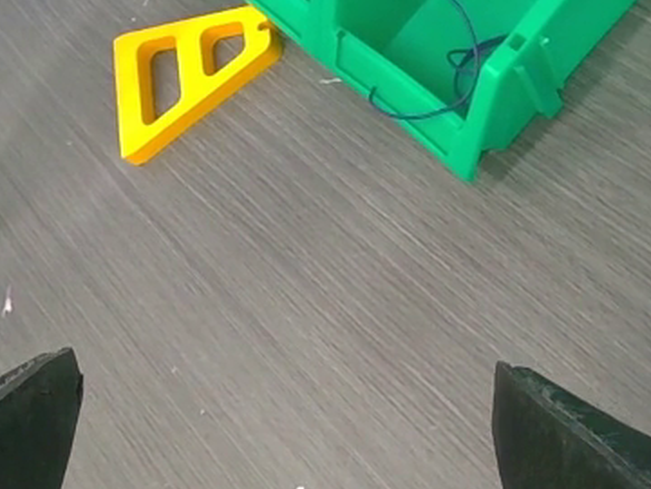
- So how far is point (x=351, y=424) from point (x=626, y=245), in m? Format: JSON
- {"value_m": 0.166}
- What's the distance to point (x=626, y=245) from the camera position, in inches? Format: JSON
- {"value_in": 14.9}
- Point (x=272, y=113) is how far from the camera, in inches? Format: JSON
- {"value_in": 19.6}
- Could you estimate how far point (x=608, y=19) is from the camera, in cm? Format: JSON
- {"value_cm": 39.5}
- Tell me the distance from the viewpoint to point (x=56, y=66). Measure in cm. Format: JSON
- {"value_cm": 60.9}
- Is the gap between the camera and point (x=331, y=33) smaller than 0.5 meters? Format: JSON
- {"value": true}
